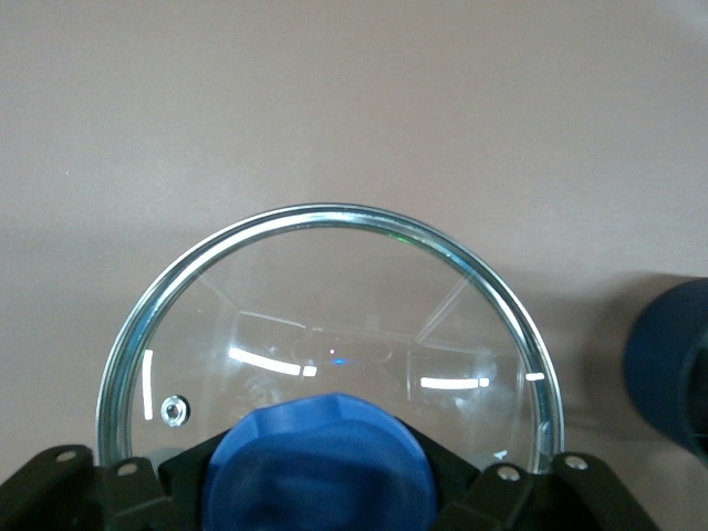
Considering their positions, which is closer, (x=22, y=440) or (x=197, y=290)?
(x=197, y=290)

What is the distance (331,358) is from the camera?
376 mm

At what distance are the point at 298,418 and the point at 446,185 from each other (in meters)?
0.320

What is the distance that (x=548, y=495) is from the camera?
0.322 feet

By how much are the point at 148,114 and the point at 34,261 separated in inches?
6.85

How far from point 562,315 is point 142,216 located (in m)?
0.401

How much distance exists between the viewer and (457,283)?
1.245 feet

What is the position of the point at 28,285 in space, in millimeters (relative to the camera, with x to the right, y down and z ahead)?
(-308, 15, 398)

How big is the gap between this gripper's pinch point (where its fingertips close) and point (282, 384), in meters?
0.226

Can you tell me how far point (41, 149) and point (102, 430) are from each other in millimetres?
346

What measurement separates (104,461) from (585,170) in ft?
1.365

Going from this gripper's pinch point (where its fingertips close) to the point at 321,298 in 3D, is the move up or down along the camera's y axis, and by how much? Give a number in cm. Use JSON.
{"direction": "up", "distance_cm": 3.8}

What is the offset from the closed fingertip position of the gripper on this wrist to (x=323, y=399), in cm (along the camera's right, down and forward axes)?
(0.1, -2.7, -4.8)

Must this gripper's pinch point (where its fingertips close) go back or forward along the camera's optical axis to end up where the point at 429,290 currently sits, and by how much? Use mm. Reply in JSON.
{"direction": "forward", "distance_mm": 216}

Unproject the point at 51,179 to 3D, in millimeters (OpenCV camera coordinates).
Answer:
(-282, -83, 392)

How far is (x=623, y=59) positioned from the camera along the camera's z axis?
385 millimetres

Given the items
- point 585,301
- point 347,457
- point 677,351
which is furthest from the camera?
point 585,301

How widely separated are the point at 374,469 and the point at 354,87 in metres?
0.353

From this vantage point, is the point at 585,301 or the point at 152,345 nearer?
the point at 152,345

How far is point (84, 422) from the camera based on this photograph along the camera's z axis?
0.405 m

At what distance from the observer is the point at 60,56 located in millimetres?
385

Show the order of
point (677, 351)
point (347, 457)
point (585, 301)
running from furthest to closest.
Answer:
point (585, 301) → point (677, 351) → point (347, 457)

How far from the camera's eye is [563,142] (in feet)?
1.278

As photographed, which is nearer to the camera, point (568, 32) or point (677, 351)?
point (677, 351)

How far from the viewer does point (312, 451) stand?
4.19 inches

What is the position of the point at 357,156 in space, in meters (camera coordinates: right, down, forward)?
(0.000, -0.104, 0.391)

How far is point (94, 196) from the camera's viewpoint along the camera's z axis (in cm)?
39.3
